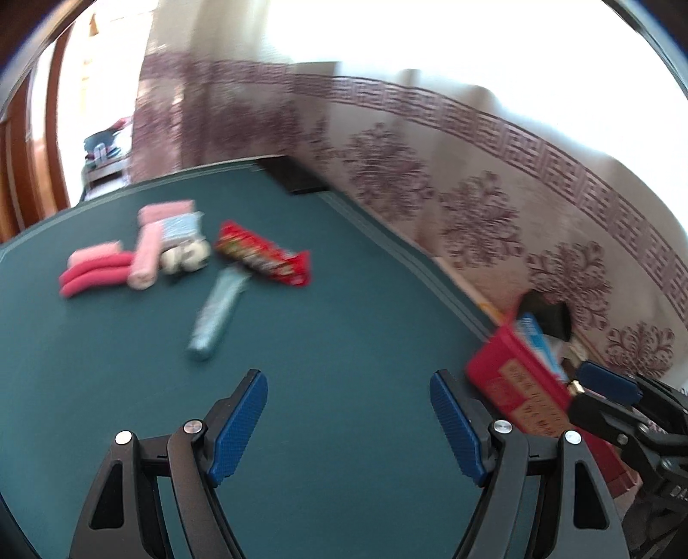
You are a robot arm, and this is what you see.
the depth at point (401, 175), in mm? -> 331mm.
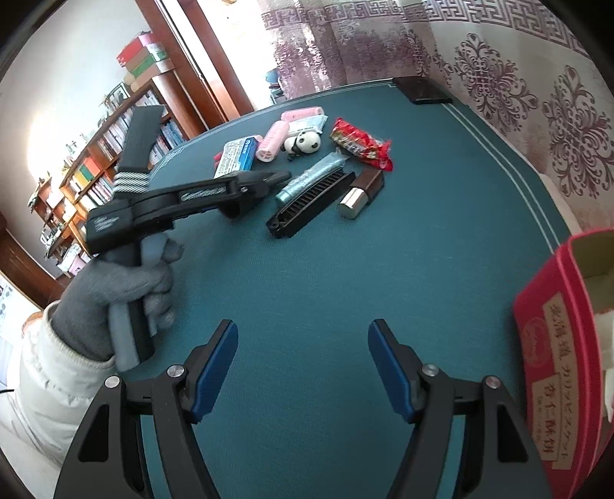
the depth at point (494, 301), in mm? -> 121mm.
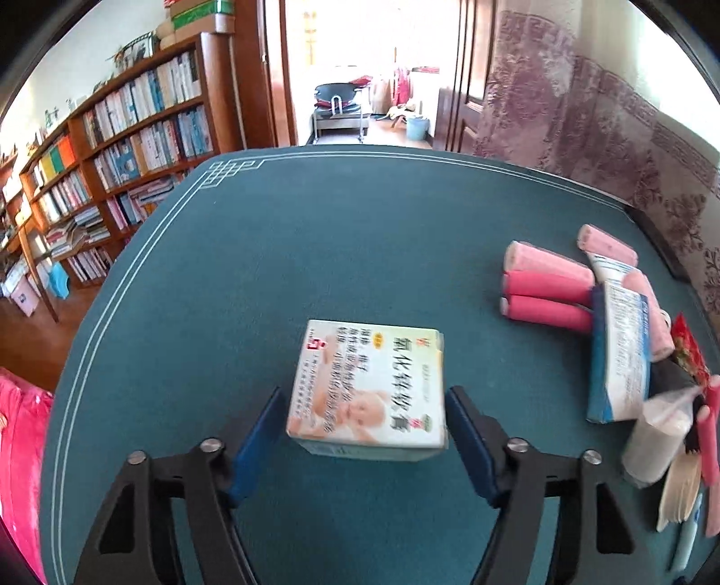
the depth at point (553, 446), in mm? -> 113mm.
